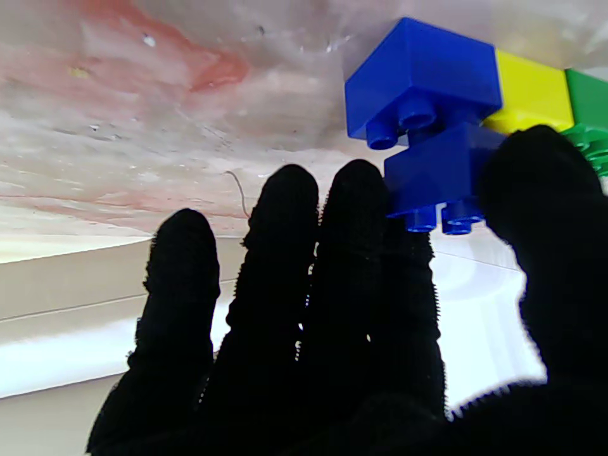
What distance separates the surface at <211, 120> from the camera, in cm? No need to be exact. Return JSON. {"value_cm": 14}
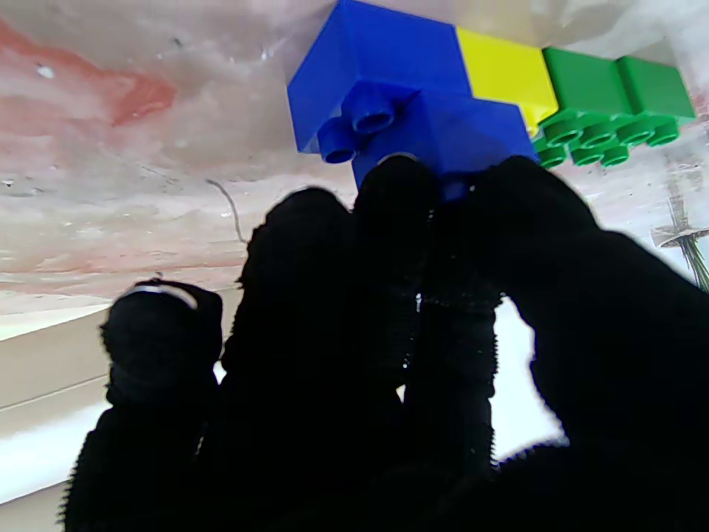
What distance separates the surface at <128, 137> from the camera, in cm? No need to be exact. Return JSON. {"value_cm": 11}
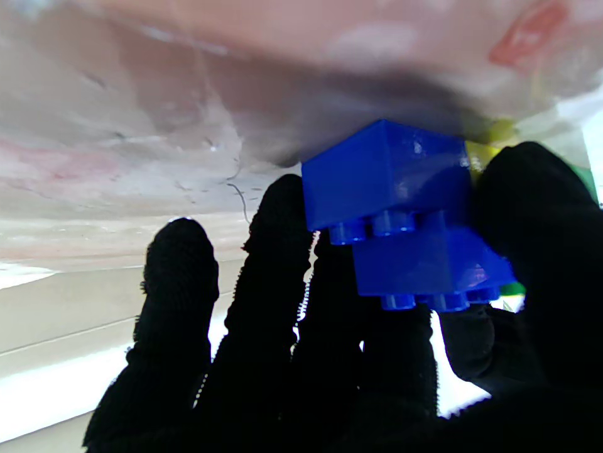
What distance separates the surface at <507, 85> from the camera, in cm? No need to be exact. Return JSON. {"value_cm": 6}
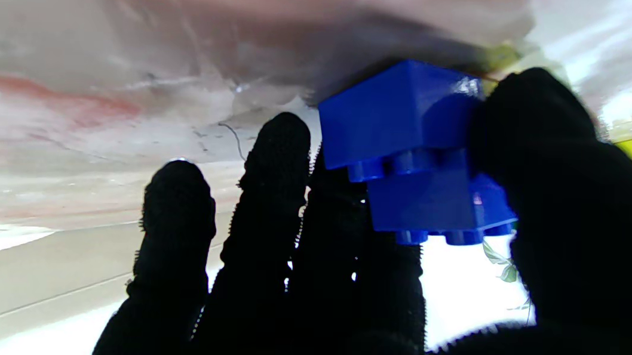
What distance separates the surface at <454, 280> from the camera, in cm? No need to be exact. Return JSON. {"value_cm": 69}
